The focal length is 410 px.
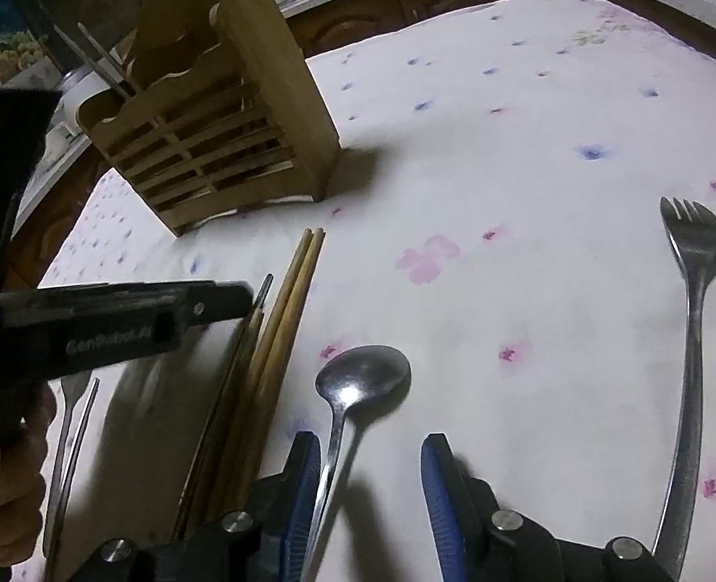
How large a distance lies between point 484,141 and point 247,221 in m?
0.160

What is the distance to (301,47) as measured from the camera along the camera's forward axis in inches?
42.85

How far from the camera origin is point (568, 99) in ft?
0.758

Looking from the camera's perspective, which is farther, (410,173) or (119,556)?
(410,173)

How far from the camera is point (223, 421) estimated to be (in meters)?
0.165

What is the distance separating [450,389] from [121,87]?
1.019 ft

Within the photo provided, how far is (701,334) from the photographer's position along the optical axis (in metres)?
0.109

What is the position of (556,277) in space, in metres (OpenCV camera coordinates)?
(0.079, -0.007, 0.150)

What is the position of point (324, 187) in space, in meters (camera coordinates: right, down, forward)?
(-0.021, -0.067, 0.258)

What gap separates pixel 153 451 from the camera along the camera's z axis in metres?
0.173

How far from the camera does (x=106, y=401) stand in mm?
214

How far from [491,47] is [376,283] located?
30.5 centimetres

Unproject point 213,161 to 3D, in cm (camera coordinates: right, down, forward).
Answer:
(-9.4, -8.6, 24.8)

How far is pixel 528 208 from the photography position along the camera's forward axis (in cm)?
18.0

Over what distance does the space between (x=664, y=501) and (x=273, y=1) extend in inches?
12.10

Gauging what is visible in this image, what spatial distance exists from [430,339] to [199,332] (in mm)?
131

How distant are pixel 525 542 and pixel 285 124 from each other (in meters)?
0.227

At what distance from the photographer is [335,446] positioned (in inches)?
5.45

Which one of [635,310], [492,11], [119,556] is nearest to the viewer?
[119,556]

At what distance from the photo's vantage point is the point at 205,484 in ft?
0.484

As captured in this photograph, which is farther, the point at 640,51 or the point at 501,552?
the point at 640,51

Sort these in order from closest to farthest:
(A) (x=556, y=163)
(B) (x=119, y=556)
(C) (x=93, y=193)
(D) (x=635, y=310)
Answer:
(B) (x=119, y=556), (D) (x=635, y=310), (A) (x=556, y=163), (C) (x=93, y=193)

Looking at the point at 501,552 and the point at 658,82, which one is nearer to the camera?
the point at 501,552
